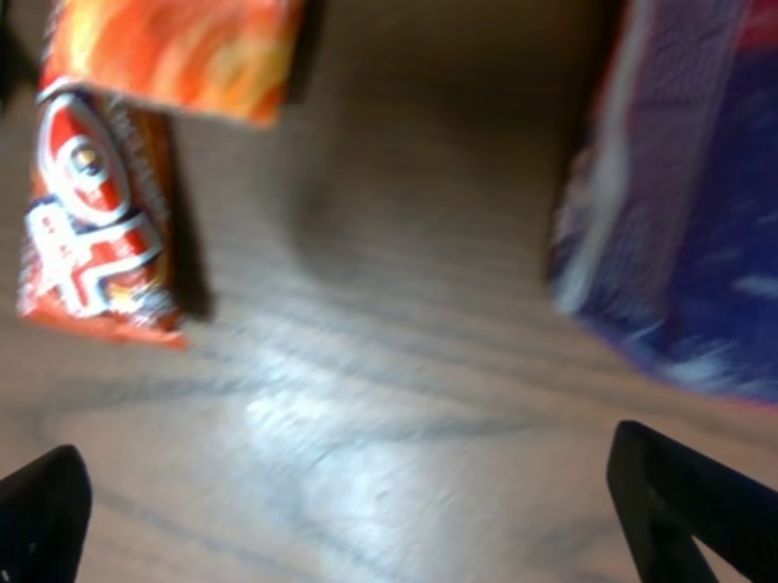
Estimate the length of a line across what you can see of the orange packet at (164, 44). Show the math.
True size ≈ 5.4 cm
Endpoints: (51, 26), (290, 64)
Size in the image = √((290 - 51)² + (64 - 26)²) = 242 px
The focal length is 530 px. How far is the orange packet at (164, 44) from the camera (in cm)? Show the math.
Depth = focal length · true size / size in the image = 530 · 5.4 / 242 = 11.8 cm
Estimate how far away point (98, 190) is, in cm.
13.7
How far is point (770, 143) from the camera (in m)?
0.091
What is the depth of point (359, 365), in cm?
17.0
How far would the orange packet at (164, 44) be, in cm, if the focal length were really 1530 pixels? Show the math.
Depth = focal length · true size / size in the image = 1530 · 5.4 / 242 = 34.1 cm
